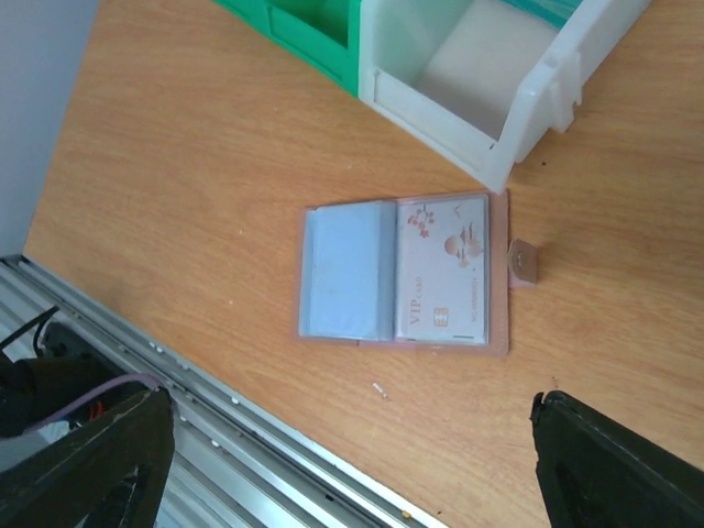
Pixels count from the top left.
The white VIP card at pixel column 443, row 233 sits 201 mm from the gripper's fingertips.
